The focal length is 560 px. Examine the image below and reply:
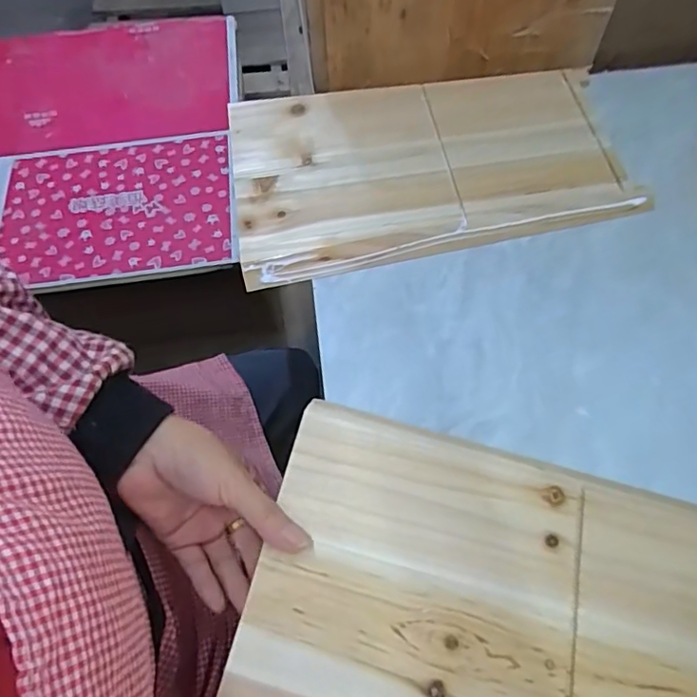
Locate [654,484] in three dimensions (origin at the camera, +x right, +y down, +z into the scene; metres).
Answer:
(0.219, 0.097, 0.399)

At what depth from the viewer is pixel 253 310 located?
1.298m

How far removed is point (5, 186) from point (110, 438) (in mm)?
811

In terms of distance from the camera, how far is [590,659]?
33.6 cm

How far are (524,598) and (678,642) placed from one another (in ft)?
0.303

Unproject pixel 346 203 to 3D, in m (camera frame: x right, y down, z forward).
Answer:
(-0.002, -0.133, 0.512)

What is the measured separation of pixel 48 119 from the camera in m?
1.027

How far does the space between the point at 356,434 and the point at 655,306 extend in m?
0.280

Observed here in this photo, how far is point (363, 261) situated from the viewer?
0.495 meters

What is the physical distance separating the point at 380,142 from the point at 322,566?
0.389 meters

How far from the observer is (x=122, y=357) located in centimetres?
36.2

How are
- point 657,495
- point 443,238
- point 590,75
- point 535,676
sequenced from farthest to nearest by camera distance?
point 590,75, point 443,238, point 657,495, point 535,676

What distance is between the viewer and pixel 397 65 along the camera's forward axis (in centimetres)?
57.9

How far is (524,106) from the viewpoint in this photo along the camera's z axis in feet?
1.837

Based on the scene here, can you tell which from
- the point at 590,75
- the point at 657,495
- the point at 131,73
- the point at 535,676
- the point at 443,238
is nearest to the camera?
the point at 535,676

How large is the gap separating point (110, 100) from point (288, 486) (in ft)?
3.145

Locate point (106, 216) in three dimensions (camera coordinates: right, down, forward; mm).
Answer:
(-391, -213, 904)

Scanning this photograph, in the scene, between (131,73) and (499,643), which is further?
(131,73)

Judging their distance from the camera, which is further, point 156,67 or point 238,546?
point 156,67

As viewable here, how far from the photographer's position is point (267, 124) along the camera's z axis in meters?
0.559

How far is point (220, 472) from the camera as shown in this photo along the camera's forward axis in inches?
14.27

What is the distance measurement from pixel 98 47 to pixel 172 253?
534 mm

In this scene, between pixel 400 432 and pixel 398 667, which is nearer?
pixel 398 667
